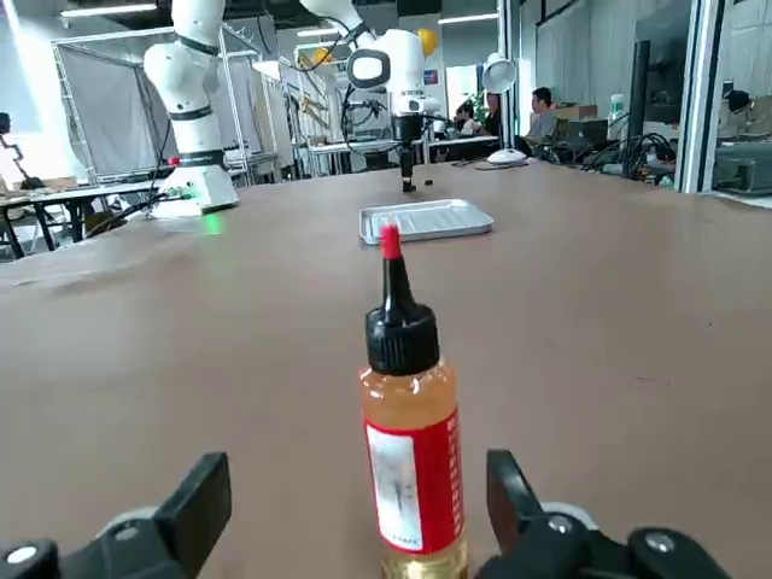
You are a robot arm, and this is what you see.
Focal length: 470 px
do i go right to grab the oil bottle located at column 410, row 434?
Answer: yes
